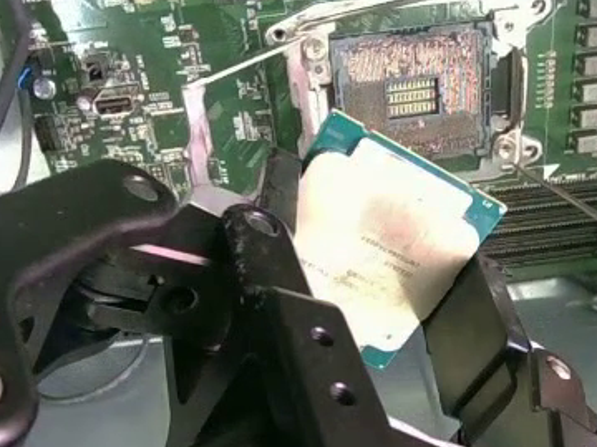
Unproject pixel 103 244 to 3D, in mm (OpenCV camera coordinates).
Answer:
(-27, 3, 92)

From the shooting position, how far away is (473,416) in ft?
0.399

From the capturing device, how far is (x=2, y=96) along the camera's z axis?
21.5 cm

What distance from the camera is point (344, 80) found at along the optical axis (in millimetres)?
247

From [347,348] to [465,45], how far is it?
0.610 feet

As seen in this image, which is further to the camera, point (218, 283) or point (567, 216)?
point (567, 216)

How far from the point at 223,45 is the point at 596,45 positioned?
137mm

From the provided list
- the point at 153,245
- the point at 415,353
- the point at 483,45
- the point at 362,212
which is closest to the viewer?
the point at 153,245

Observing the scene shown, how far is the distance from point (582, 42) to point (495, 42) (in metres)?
0.033

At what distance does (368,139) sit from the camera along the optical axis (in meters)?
0.137

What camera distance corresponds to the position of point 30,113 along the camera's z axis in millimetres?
255

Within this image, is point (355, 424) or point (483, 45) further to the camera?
point (483, 45)

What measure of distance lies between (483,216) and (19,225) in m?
0.097

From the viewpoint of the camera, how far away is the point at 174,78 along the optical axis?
25.1 centimetres

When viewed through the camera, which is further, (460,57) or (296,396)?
(460,57)

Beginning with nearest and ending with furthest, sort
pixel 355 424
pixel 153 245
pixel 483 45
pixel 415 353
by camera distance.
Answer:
pixel 355 424 < pixel 153 245 < pixel 483 45 < pixel 415 353

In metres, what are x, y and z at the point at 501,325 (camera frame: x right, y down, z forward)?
(0.040, 0.020, 0.126)

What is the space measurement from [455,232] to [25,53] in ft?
0.528

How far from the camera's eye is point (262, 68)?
0.818 ft

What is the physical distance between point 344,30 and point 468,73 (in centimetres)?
5.0

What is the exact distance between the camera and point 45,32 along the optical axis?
0.242 m

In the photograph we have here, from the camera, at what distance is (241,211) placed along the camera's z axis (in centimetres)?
11.4

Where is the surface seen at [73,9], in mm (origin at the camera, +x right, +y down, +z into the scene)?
(-78, -75, 239)
